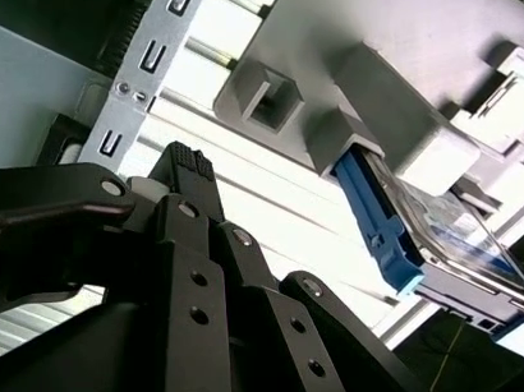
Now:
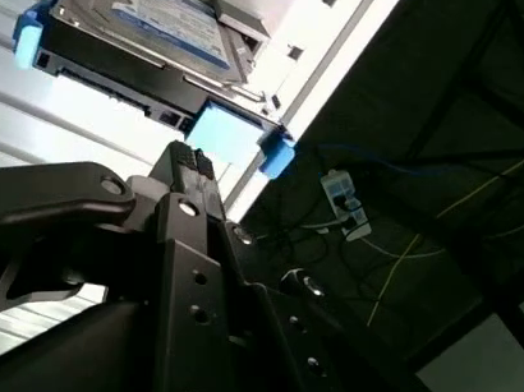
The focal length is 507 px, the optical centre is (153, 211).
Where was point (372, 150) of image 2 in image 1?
hidden
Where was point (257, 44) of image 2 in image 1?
[486, 213]
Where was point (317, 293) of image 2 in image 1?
on the gripper
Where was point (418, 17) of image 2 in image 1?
hidden
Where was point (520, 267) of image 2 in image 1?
out of view
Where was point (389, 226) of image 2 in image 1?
hidden
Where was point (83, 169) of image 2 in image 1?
on the gripper
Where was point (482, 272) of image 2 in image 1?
out of view
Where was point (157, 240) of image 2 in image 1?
on the gripper
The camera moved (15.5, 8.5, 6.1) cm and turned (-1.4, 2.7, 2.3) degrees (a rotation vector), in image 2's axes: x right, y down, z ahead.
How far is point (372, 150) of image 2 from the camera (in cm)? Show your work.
In image 1: hidden, so can't triangulate
Depth ≈ 130.7 cm
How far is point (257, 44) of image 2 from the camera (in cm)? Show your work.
In image 1: (486, 213)
Lens distortion: small
Corrected for the turn = (486, 213) rotated by (1.4, -2.7, -2.3) degrees = (453, 188)
Shift in x = 453 - 257 = 196 px
Pixels from centre = 453 - 153 = 300 px
Depth = (focal length · move right - pixels from centre · move ahead) / shift = (507 · 15.5 - 300 · 6.1) / 196 = (7858.5 - 1830) / 196 = 6028.5 / 196 = 30.8 cm
